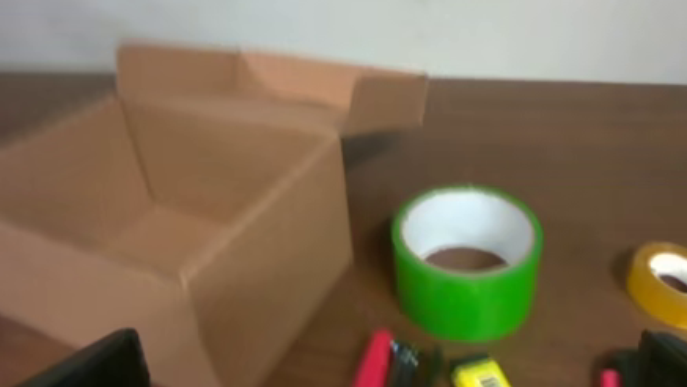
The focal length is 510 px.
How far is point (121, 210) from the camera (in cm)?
39.5
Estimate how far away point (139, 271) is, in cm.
21.2
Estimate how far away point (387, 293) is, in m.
0.33
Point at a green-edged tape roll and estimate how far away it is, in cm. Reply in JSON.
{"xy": [470, 305], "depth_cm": 28.0}
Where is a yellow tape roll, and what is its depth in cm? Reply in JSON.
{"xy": [676, 282], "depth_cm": 32.0}
